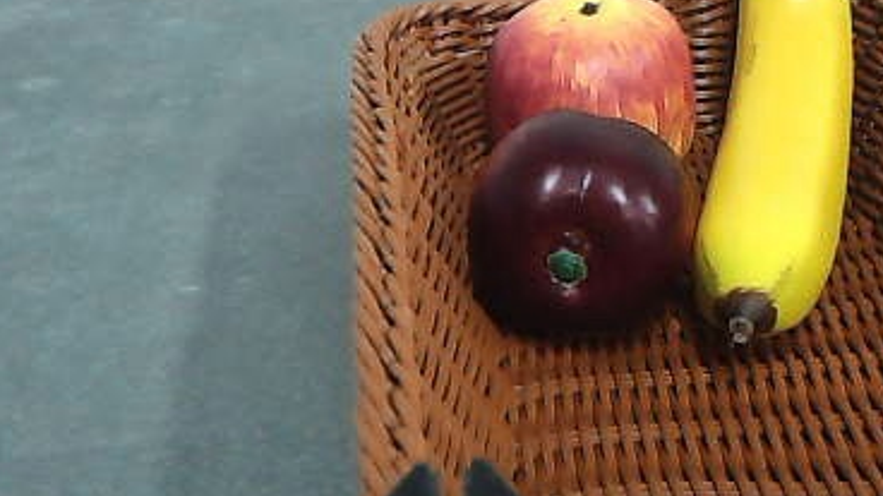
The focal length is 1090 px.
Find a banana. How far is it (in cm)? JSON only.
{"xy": [766, 233], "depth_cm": 28.7}
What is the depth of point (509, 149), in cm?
30.2
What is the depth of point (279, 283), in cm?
36.7
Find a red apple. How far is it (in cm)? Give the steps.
Position in the image: (591, 51)
Opposite edges: (491, 59), (692, 75)
Apparent size = sqrt((692 - 491)**2 + (75 - 59)**2) = 202 px
Real size ~ 6.4 cm
Depth = focal length * real size / apparent size = 1090 * 6.4 / 202 = 34.5 cm
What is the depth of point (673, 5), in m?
0.40
